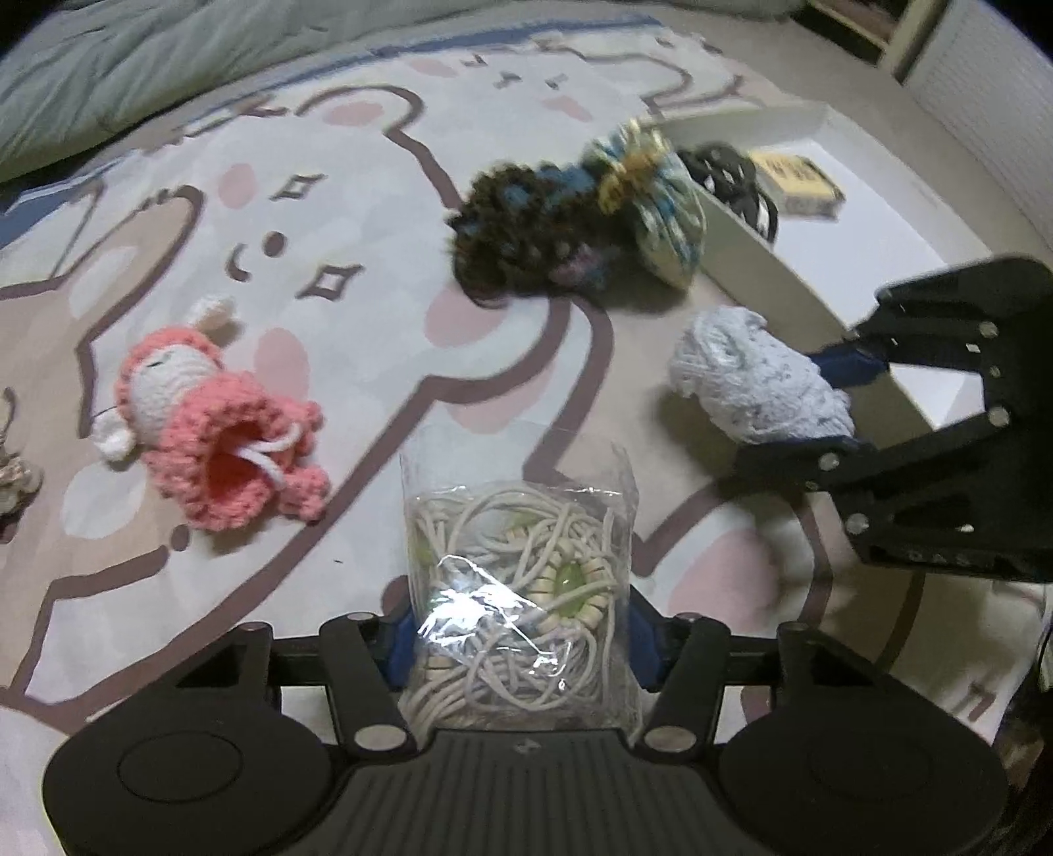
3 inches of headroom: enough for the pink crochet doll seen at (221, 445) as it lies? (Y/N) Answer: Y.
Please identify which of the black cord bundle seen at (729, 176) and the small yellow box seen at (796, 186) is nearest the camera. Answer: The black cord bundle.
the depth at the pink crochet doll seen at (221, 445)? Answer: Roughly 6.0 inches.
